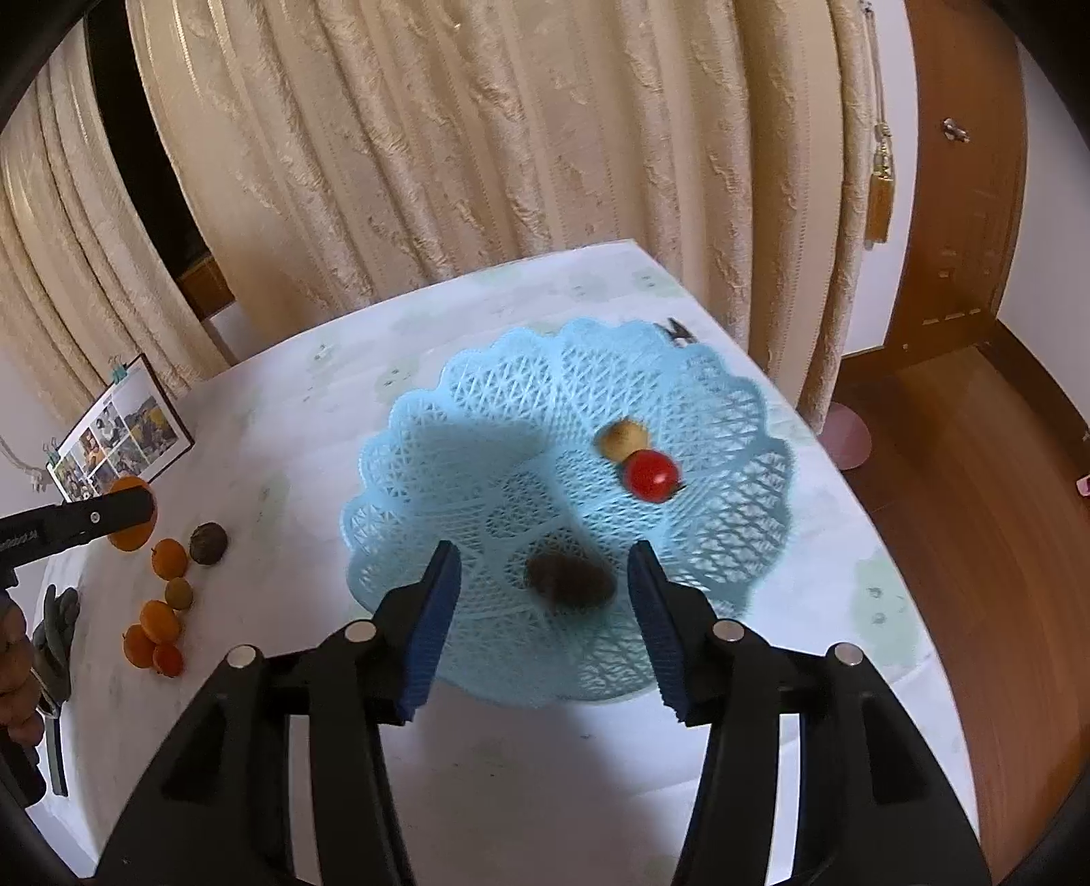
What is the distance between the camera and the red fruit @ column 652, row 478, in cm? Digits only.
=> 20.8
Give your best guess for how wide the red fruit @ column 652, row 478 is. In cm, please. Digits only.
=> 3.0
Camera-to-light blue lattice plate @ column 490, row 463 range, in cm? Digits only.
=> 25.8
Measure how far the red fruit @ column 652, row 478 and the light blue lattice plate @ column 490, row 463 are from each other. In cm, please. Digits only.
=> 10.2
